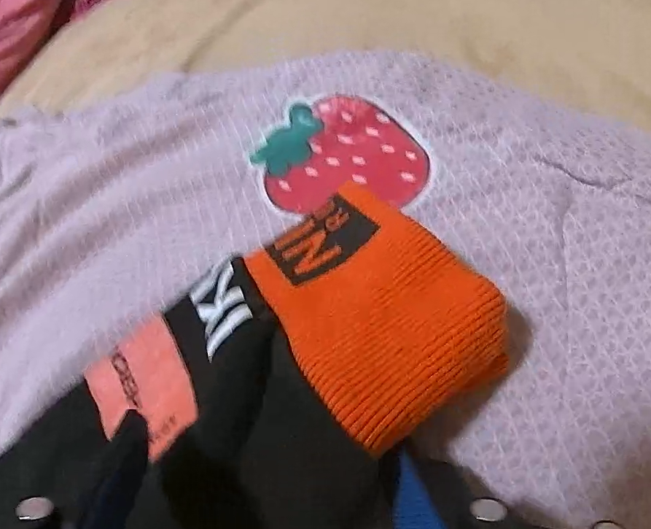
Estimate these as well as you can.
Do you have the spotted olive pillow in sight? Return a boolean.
false
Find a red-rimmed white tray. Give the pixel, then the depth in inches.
not visible
Locate an orange ribbed cuff with one point.
(382, 327)
